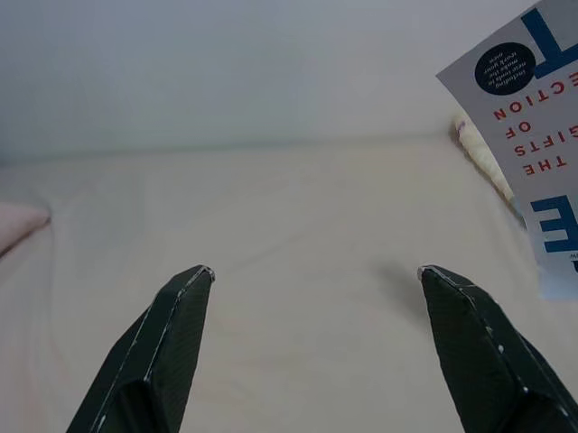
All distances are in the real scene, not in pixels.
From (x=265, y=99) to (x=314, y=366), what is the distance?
2.154ft

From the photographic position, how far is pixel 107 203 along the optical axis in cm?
78.1

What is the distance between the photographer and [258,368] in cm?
42.7

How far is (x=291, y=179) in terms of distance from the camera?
80.3 centimetres

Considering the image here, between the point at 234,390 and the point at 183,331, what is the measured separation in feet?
1.194

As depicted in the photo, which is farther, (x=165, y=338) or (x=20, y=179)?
(x=20, y=179)

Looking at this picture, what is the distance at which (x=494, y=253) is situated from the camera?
0.565m

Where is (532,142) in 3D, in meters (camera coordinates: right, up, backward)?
(0.126, 0.039, -0.193)

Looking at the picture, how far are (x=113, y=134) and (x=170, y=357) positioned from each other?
1009 millimetres

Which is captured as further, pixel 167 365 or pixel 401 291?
pixel 401 291

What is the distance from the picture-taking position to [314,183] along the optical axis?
784mm

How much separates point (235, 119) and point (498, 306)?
898 millimetres

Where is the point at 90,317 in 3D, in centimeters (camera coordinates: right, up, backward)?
(-27.9, -14.1, -50.8)

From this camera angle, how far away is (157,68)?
85.7 cm

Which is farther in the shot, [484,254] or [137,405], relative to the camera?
[484,254]

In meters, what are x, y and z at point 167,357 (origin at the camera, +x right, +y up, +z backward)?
(-0.025, -0.029, -0.075)

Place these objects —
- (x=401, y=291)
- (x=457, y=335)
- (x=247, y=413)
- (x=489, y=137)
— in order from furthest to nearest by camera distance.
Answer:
(x=401, y=291) → (x=247, y=413) → (x=489, y=137) → (x=457, y=335)

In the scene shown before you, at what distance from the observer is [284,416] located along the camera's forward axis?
1.248 ft

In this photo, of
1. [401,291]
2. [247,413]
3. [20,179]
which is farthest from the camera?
[20,179]

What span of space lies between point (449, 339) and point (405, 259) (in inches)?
19.41

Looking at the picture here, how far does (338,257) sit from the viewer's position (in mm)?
580

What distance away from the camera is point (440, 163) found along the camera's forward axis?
813mm

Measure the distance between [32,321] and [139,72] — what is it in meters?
0.599
